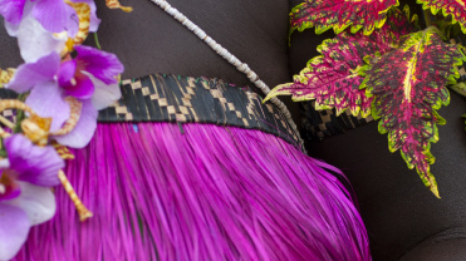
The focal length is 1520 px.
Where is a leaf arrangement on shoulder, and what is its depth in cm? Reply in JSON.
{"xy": [433, 38], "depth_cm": 81.0}
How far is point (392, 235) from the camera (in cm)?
85.5
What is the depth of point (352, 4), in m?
0.801
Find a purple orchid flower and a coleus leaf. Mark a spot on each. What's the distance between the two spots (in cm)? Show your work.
Purple orchid flower: pixel (74, 83), depth ≈ 72.5 cm
Coleus leaf: pixel (413, 95), depth ≈ 79.1 cm
Gap in the image plane ≈ 16.6 cm
Depth gap = 79.1 − 72.5 = 6.6 cm
Total distance = √(gap in the image plane² + depth gap²) = √(16.6² + 6.6²) = 17.9 cm
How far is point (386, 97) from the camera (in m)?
0.794
